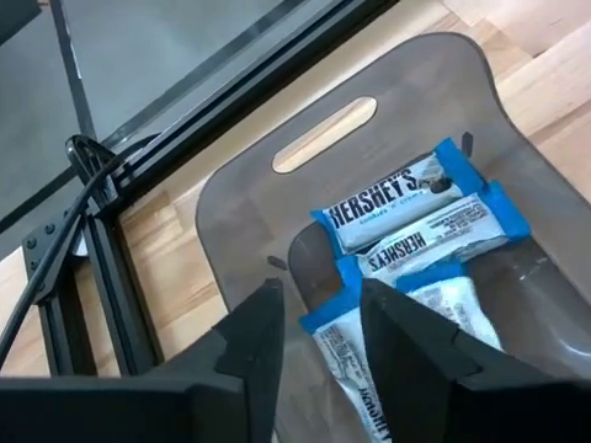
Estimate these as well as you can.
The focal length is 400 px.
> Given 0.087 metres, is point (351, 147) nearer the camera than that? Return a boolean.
False
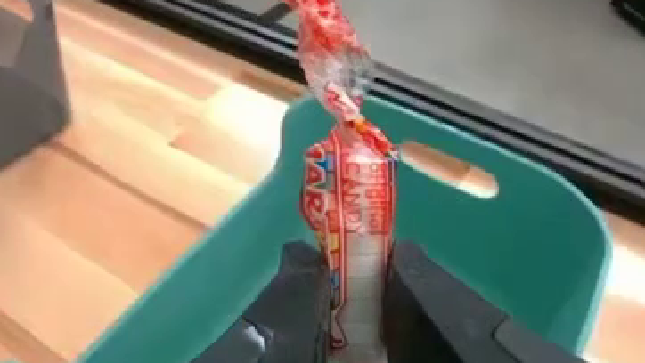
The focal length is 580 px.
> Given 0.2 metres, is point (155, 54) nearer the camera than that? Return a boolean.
False
